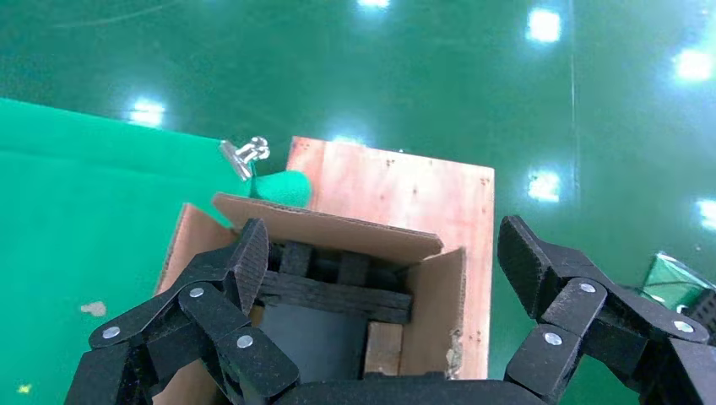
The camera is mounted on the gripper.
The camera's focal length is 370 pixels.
the point at (626,59) camera range	0.610 m
depth at the point at (143,156)	0.516 m
farther one between the point at (52,293) and the point at (563,93)	the point at (563,93)
